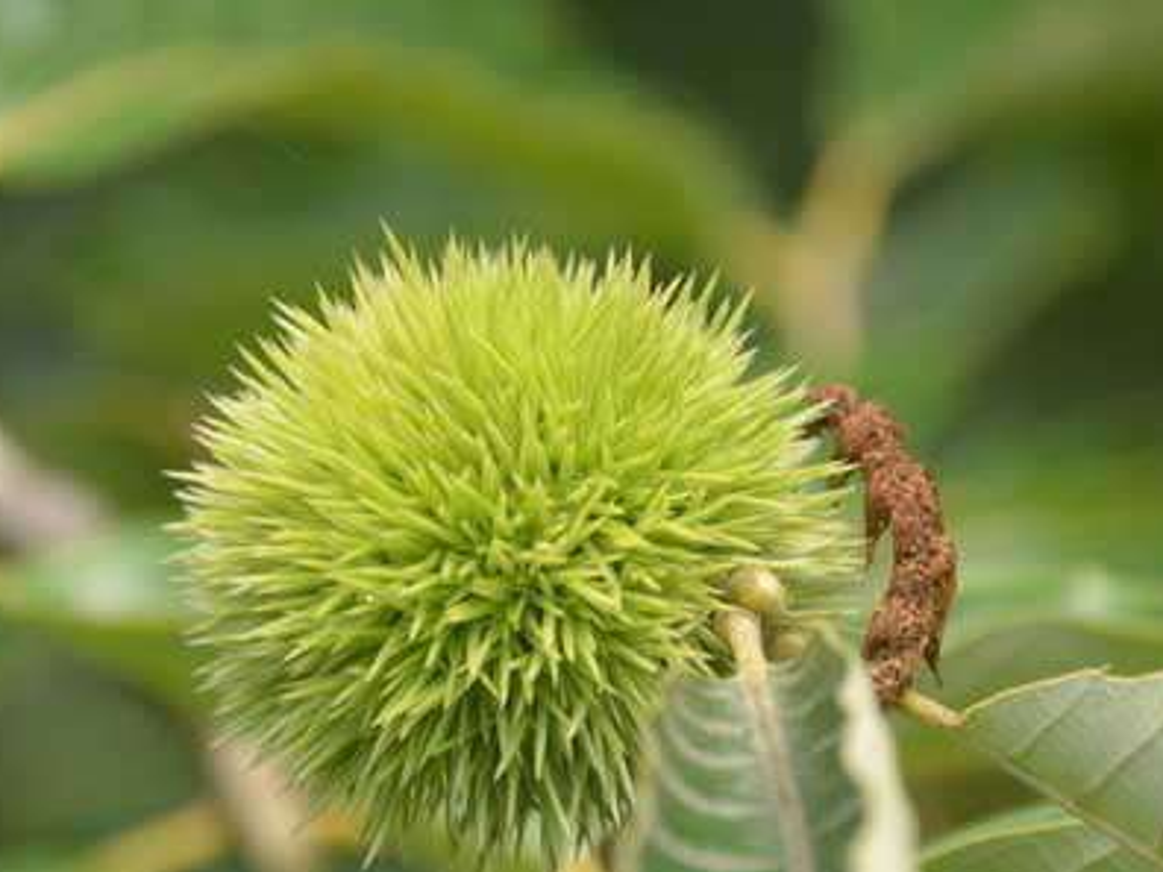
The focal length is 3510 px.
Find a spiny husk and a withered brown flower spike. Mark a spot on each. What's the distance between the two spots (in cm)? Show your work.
Spiny husk: pixel (491, 532), depth ≈ 27.4 cm
Withered brown flower spike: pixel (908, 532), depth ≈ 27.0 cm
Difference across the image ≈ 3.2 cm
Depth difference = 27.4 - 27.0 = 0.4 cm
Distance = sqrt(difference across the image^2 + depth difference^2) = sqrt(3.2^2 + 0.4^2) = 3.2 cm
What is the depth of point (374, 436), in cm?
27.5
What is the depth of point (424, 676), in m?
0.27
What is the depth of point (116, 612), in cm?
36.2
